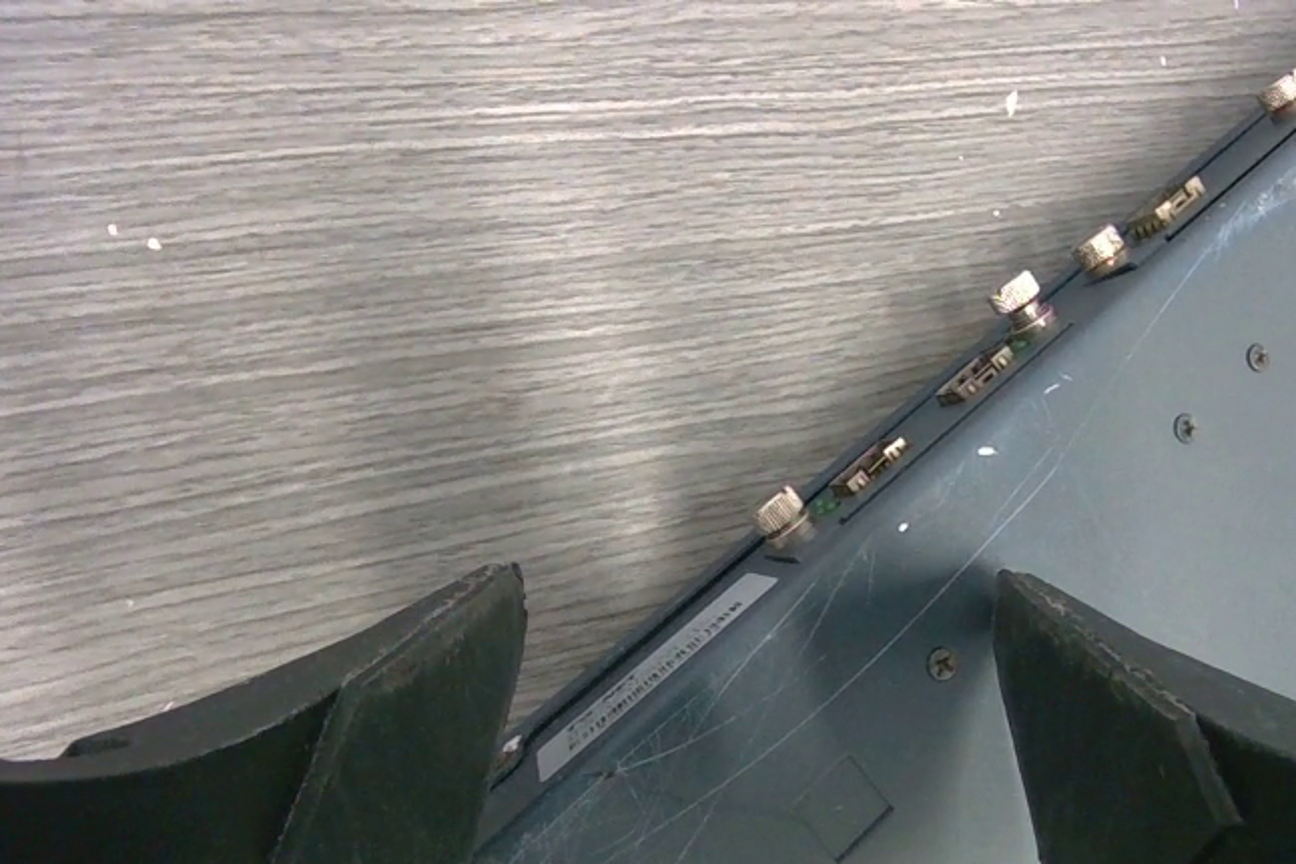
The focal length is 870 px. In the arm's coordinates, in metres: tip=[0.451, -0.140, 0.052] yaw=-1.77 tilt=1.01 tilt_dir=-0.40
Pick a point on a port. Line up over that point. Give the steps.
Port: at (885, 452)
Spot straight below the gripper: (755, 590)
Error right in the picture: about 0.026 m
Error up in the picture: about 0.026 m
Picture right, in the arm's axes = (cos(yaw), sin(yaw)) = (cos(-1.77), sin(-1.77)) = (-0.198, -0.980)
Picture up, in the arm's axes = (-sin(yaw), cos(yaw)) = (0.980, -0.198)
Move = error right * picture right + error up * picture up = 0.026 * (-0.198, -0.980) + 0.026 * (0.980, -0.198) = (0.020, -0.031) m
Target = tip + move = (0.451, -0.140) + (0.020, -0.031) = (0.471, -0.171) m
Distance to move = sqrt(0.020^2 + (-0.031)^2) = 0.037 m
Lined up already (within 0.02 m)? 0.037 >= 0.02, so no
